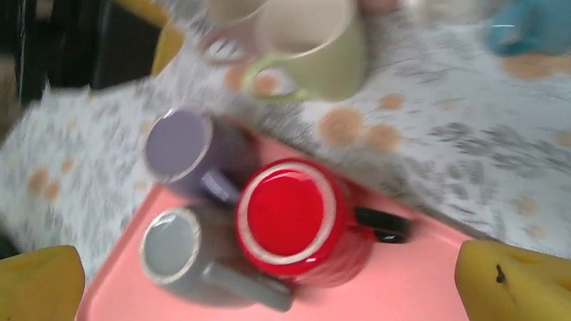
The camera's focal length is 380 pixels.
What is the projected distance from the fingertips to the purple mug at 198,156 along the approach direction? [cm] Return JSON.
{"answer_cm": 20.0}

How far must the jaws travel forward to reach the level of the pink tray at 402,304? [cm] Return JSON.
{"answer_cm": 12.4}

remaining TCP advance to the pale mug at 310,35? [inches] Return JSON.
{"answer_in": 11.9}

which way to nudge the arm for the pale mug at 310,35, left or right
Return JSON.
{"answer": "right"}

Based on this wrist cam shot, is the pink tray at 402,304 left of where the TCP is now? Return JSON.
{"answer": false}

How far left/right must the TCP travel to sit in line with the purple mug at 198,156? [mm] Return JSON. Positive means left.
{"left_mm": 54}

